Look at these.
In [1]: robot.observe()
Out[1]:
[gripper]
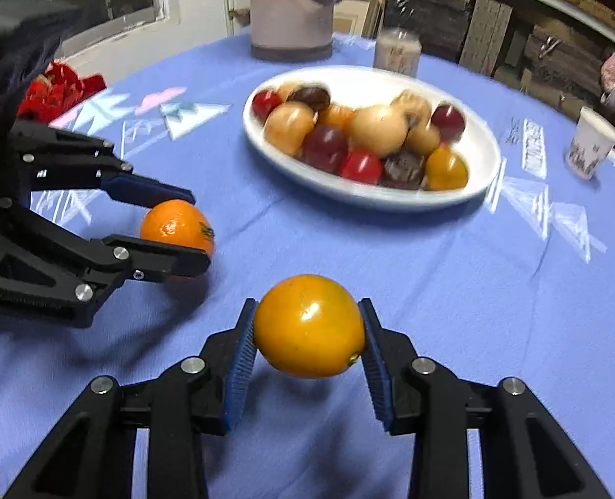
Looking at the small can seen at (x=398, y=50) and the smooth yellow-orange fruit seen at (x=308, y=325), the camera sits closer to the smooth yellow-orange fruit.
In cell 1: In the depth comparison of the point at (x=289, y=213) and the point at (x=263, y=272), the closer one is the point at (x=263, y=272).
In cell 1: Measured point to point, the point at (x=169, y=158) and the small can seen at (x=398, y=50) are 32 centimetres apart.
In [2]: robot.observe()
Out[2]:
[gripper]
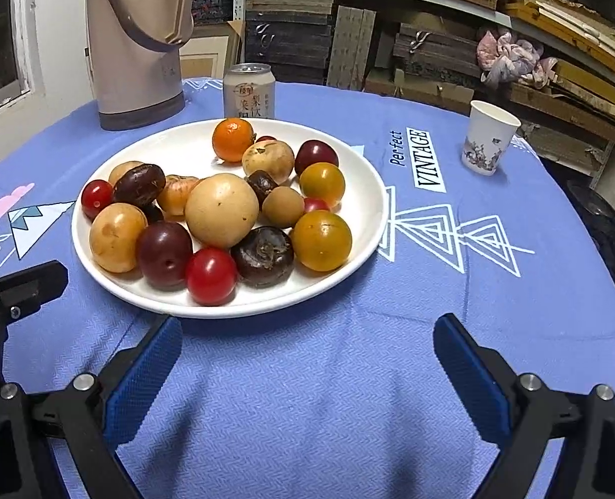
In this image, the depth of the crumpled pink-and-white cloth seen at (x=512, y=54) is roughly 82 centimetres.
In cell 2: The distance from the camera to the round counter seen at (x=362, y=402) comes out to 15 centimetres.
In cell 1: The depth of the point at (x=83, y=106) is 36 centimetres.
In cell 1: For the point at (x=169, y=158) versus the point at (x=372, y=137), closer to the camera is the point at (x=372, y=137).
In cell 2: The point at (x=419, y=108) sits 51 centimetres from the camera.
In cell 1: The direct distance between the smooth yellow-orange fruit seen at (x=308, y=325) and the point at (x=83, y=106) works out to 51 centimetres.
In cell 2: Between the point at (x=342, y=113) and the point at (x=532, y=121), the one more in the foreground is the point at (x=342, y=113).
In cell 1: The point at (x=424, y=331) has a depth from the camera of 18 centimetres.
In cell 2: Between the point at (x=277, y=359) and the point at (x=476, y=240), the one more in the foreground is the point at (x=277, y=359).
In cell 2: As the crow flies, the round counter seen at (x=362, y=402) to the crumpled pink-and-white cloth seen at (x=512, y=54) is 132 centimetres.
